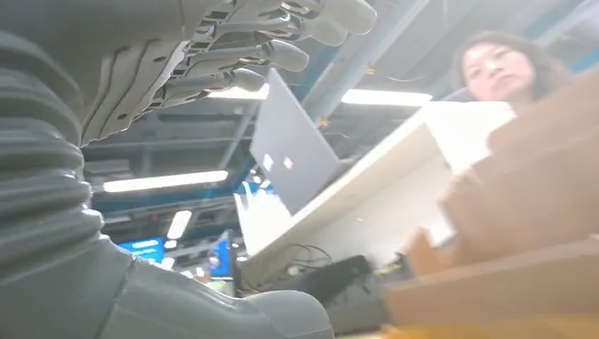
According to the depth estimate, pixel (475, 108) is forty centimetres from the camera.
